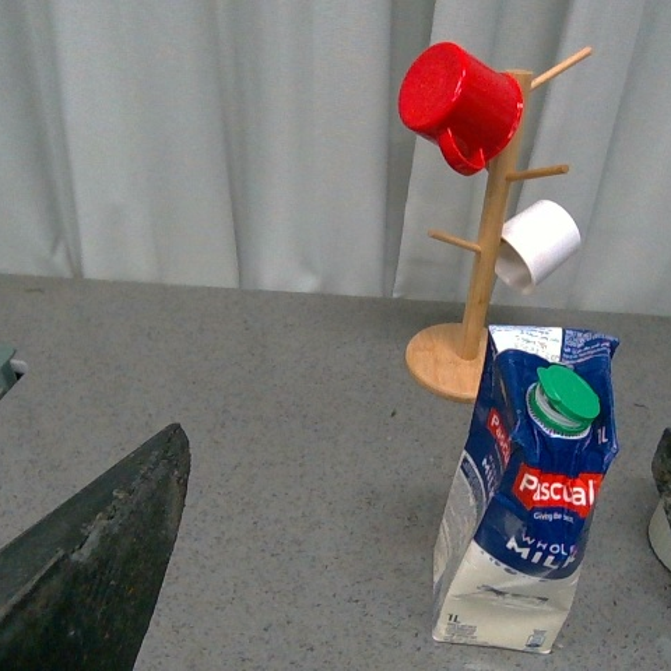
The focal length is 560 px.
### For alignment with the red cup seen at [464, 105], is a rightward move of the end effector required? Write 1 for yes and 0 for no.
1

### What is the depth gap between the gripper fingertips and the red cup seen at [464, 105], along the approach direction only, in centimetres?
34.1cm

